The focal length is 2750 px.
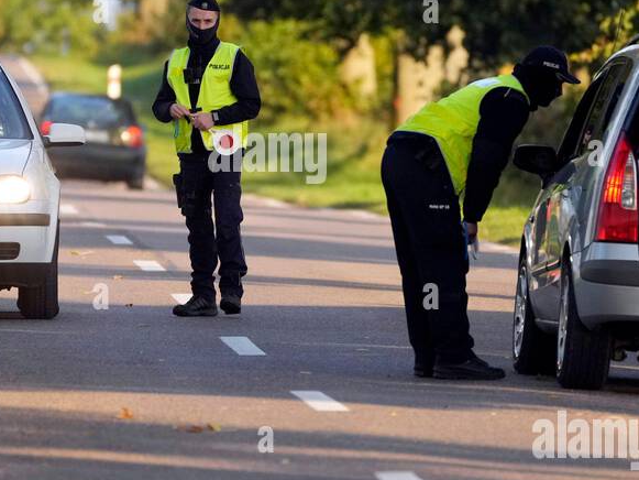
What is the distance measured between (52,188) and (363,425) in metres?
5.47

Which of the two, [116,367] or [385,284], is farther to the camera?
[385,284]

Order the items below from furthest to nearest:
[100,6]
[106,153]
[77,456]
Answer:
[100,6]
[106,153]
[77,456]

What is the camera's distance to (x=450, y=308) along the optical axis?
13.9 meters

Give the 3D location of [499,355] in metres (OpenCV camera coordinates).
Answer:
(1.04, 0.66, 15.94)

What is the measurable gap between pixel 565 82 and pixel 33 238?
427 cm

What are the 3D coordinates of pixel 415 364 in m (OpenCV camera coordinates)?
(0.50, 0.65, 14.31)

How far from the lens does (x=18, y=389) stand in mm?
12860

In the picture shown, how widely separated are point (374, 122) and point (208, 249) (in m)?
41.0

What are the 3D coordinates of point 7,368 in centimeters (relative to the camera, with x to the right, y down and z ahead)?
(-157, 64, 1384)

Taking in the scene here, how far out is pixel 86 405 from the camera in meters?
12.2

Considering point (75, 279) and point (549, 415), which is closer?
point (549, 415)

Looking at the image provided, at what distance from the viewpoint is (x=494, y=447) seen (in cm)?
1122

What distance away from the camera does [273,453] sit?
10.8 meters

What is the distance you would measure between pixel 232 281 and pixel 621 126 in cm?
490

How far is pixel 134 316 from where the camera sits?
57.1 feet

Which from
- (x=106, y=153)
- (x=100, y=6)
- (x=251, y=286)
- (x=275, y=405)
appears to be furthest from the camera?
(x=100, y=6)

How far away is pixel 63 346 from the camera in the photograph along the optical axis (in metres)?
15.1

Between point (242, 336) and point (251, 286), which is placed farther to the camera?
point (251, 286)

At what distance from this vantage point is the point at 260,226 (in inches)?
1213

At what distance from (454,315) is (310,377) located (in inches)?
31.1

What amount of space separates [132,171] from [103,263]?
1916cm

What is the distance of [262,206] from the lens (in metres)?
37.3
